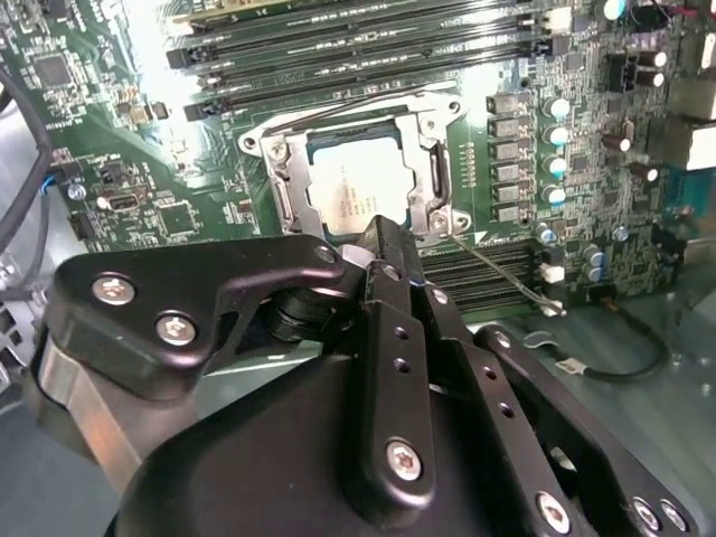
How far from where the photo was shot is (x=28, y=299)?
25.1 centimetres

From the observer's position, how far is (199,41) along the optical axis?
18.2 cm

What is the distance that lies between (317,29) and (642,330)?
0.209m

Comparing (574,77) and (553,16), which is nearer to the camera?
(553,16)

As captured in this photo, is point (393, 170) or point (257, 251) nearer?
point (257, 251)

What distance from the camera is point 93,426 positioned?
6.7 centimetres

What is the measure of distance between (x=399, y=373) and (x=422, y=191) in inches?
5.68

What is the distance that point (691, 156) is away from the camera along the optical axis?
0.607 feet

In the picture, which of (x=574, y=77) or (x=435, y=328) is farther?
(x=574, y=77)

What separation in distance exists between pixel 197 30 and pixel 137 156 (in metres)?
0.065

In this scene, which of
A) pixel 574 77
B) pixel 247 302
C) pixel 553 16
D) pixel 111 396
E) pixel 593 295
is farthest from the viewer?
pixel 593 295

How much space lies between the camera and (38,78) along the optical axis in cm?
19.1

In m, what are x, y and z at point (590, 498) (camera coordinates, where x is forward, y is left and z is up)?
(0.086, -0.046, -0.046)

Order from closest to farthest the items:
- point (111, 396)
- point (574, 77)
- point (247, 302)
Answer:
point (111, 396), point (247, 302), point (574, 77)

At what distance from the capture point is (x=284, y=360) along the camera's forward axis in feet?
0.839

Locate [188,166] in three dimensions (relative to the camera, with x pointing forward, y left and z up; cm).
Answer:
(21.0, 8.0, 4.8)

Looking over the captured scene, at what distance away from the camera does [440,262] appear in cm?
23.4

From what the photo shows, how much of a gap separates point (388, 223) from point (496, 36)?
98mm

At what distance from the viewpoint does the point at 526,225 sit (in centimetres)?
22.9

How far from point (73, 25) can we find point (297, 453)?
0.674 feet

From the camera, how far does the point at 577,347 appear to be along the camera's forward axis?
0.226m

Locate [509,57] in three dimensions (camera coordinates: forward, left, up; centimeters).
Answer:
(19.1, -6.7, 9.1)

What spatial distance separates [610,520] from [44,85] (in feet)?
0.818
